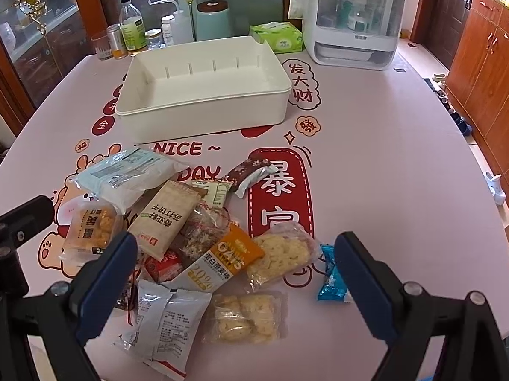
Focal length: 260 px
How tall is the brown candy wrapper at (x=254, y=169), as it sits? I'd say 2.1 centimetres.
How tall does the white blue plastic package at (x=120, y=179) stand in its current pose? Its top is 7.3 centimetres up.
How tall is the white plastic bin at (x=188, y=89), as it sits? I'd say 8.5 centimetres.
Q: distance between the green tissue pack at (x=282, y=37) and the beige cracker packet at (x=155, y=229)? Roughly 57.8 centimetres in a straight line.
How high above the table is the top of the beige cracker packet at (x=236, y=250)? Its top is 5.9 centimetres up.
